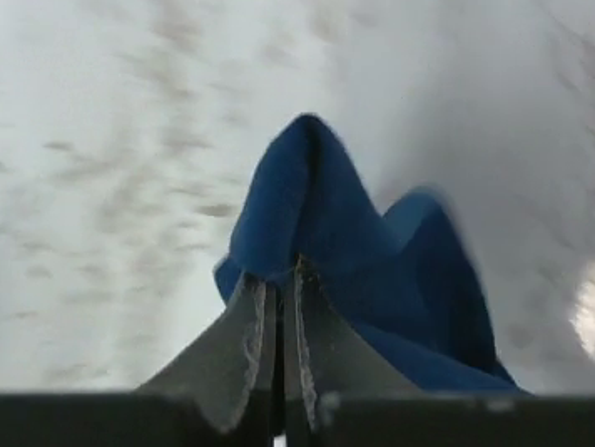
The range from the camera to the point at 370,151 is 0.380 meters.
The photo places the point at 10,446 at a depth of 0.033 meters.
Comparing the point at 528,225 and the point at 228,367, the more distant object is the point at 528,225.
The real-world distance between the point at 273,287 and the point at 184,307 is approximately 0.322 meters.
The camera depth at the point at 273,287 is 0.121 meters.
